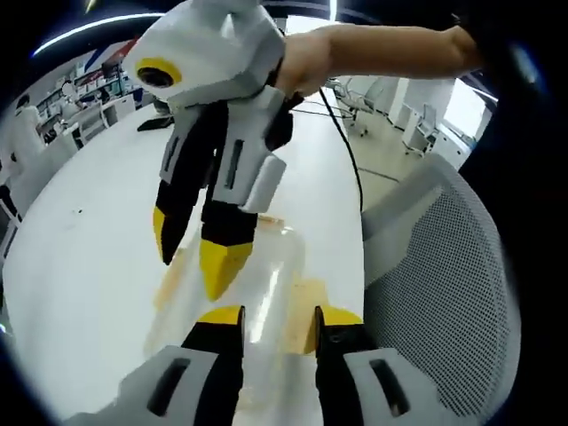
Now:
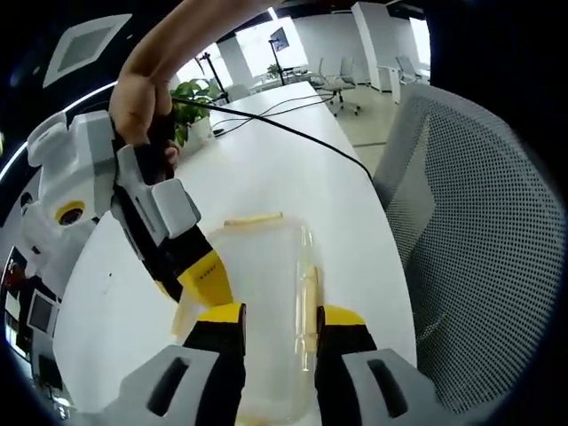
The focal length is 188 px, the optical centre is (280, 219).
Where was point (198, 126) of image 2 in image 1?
hidden
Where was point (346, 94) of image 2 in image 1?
[361, 115]
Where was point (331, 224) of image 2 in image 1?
[316, 241]
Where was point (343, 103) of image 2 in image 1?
[354, 121]
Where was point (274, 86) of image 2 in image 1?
hidden
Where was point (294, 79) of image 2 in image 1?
hidden
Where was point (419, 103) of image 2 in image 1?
[437, 177]
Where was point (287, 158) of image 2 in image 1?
[292, 159]
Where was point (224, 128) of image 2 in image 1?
hidden
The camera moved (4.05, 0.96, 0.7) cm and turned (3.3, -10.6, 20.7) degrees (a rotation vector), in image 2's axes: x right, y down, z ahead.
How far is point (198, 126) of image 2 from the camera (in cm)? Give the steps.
Match in image 1: hidden, so can't triangulate
Depth by eye: about 60.3 cm
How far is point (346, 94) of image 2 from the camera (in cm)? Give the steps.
Match in image 1: (361, 115)
Lens distortion: too large to triangulate
Depth by eye: about 341.5 cm
